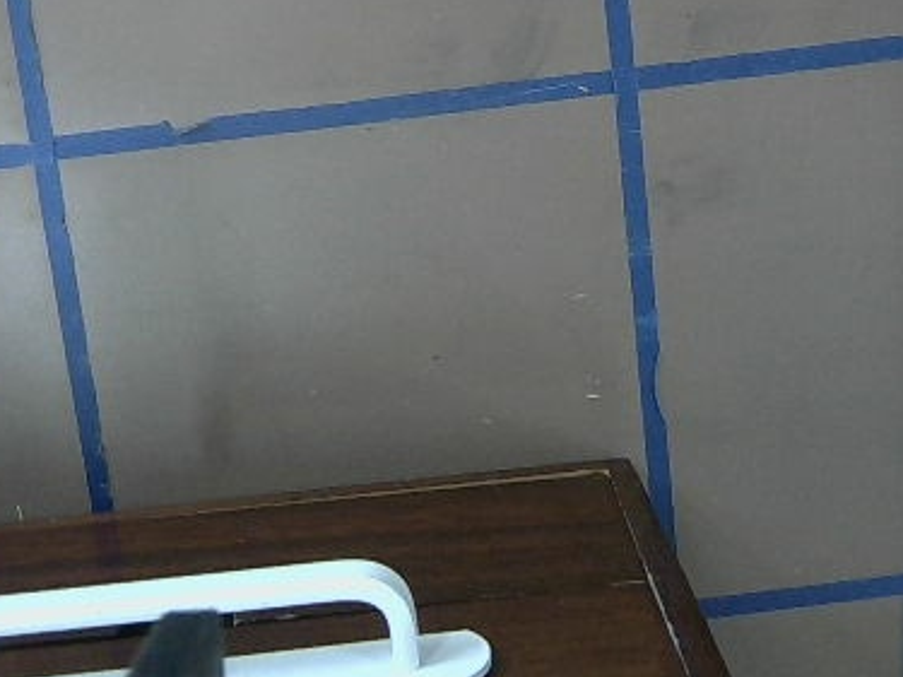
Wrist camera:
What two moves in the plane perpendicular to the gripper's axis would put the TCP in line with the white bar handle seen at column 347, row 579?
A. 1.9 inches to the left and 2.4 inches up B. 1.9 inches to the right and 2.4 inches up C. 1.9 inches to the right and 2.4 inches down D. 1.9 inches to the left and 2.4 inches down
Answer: D.
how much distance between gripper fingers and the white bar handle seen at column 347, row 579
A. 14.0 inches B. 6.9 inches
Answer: B.
